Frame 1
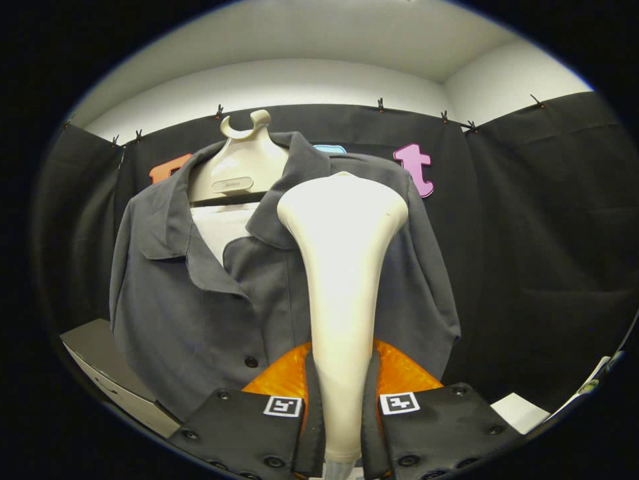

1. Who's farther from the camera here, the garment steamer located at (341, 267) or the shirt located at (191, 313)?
shirt
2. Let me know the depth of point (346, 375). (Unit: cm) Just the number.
9.4
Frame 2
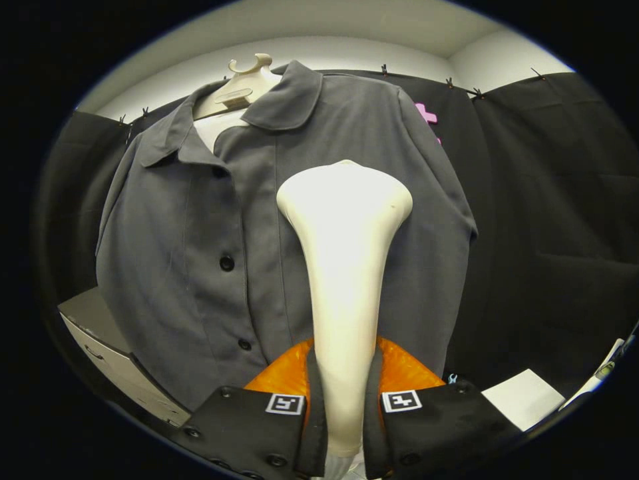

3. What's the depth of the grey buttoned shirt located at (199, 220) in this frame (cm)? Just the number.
18.9
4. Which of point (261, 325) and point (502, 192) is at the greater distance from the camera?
point (502, 192)
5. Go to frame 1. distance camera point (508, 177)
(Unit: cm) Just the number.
70.2
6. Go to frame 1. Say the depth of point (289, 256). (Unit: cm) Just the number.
21.0
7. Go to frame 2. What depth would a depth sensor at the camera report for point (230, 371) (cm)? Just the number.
18.2
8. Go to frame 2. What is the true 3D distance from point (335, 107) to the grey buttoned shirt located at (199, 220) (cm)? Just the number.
18.8
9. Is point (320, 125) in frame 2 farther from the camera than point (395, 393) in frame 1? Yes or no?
yes
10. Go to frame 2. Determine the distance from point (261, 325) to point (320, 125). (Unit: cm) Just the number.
22.6
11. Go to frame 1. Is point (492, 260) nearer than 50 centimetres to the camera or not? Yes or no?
no
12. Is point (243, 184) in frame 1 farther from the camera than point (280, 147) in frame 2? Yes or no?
yes
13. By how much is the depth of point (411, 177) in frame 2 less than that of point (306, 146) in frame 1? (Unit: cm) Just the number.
4.0
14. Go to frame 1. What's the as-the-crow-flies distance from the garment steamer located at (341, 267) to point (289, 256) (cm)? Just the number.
10.2
